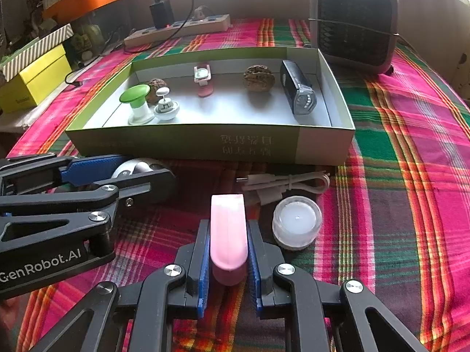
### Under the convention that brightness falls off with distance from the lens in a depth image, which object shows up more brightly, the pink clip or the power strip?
the pink clip

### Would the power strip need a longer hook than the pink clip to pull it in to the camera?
yes

